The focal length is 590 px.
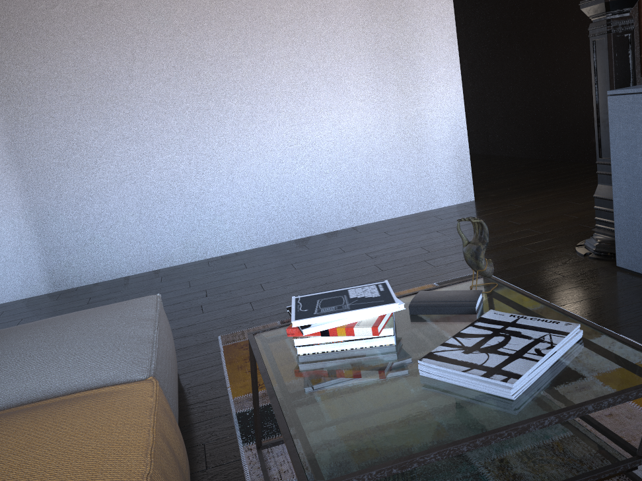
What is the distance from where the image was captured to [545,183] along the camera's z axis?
5094 millimetres

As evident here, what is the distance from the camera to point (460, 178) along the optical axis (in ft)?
15.9

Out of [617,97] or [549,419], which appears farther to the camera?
[617,97]

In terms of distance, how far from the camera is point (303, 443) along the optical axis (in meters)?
1.08

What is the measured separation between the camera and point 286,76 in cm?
436

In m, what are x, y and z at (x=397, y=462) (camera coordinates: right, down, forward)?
(0.13, 0.37, 0.97)

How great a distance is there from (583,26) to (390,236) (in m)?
2.97

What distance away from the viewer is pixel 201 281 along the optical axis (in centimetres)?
386

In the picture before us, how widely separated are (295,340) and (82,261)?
3.27 meters

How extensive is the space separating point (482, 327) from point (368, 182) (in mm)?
3374

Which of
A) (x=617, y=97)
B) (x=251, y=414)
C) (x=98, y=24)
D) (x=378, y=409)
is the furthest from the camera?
(x=98, y=24)

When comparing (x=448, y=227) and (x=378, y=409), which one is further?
(x=448, y=227)

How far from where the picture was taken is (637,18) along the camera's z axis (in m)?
4.96

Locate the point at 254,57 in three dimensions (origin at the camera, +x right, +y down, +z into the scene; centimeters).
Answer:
(-49, -134, 428)

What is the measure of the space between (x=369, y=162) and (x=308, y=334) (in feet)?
10.9

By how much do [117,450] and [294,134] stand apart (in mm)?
3471

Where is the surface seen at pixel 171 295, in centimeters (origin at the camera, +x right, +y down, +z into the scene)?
(-93, 35, 364)

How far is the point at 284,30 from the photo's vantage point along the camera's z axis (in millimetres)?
4297

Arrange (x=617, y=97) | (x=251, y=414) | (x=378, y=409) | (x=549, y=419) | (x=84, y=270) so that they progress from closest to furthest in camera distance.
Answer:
1. (x=549, y=419)
2. (x=378, y=409)
3. (x=251, y=414)
4. (x=617, y=97)
5. (x=84, y=270)

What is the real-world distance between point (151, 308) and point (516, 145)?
565 cm

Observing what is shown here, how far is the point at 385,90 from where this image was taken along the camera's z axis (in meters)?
4.56

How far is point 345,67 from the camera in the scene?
445cm

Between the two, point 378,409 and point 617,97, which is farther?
point 617,97
